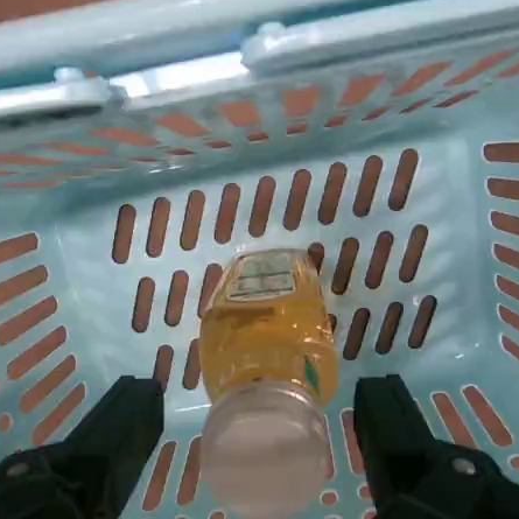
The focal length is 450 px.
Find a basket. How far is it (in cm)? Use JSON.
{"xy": [454, 145], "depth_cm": 26.6}
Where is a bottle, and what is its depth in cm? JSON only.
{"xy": [269, 358], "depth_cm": 16.5}
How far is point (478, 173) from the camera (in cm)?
25.9
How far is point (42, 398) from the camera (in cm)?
24.1
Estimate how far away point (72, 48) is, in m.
0.093
